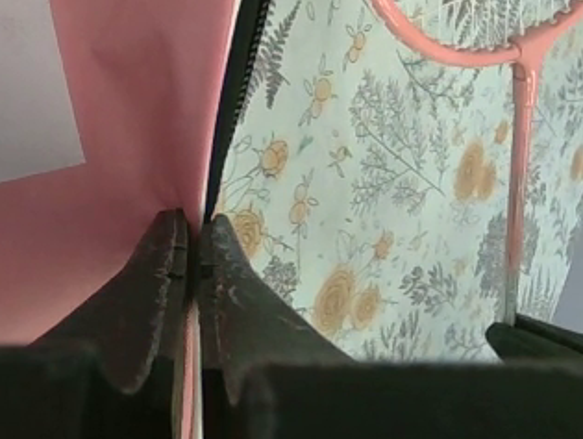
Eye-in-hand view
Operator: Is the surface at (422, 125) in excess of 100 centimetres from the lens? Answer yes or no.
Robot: no
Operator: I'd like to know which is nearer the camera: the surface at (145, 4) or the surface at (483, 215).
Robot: the surface at (145, 4)
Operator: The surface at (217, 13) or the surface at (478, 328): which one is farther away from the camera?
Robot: the surface at (478, 328)
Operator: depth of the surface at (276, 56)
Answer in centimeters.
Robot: 31.1 centimetres
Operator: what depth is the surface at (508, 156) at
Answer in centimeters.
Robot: 58.6 centimetres
